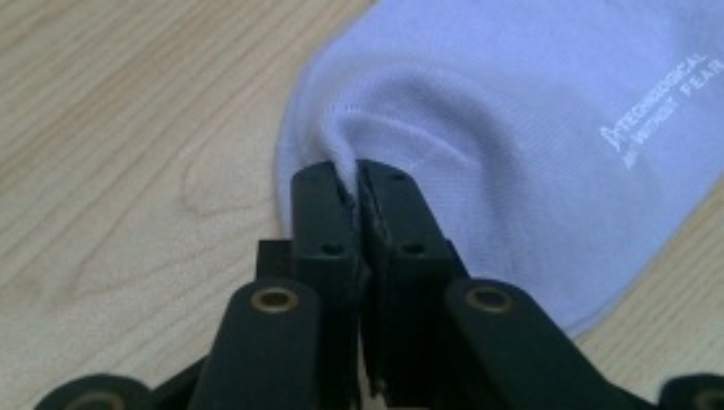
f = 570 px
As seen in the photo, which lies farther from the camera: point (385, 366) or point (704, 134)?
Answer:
point (704, 134)
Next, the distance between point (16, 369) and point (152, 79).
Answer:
6.7 cm
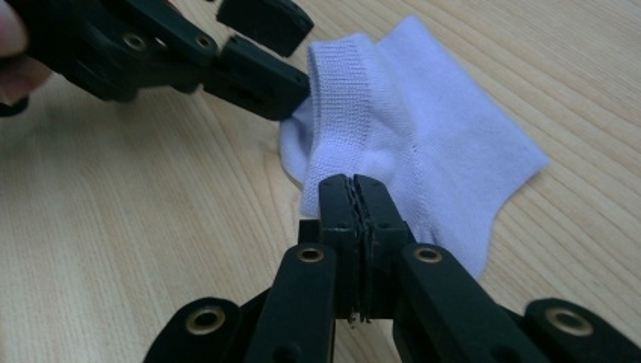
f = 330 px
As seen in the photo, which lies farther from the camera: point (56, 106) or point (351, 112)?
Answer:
point (56, 106)
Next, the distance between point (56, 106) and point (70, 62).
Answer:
11.1 cm
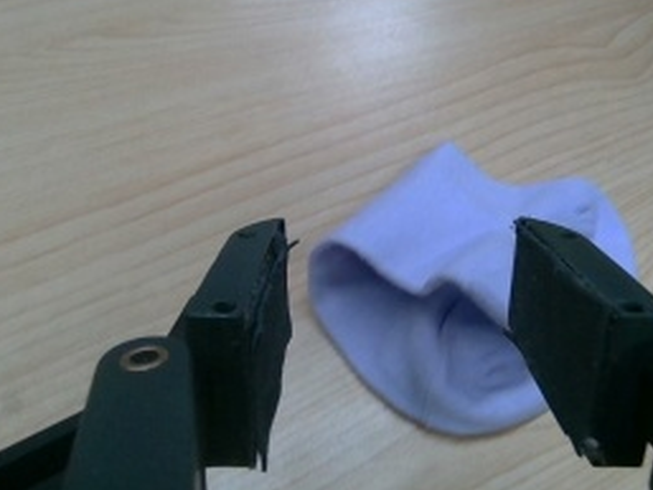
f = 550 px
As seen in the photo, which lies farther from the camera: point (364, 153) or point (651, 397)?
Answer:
point (364, 153)
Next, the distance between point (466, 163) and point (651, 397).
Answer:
14.8 cm
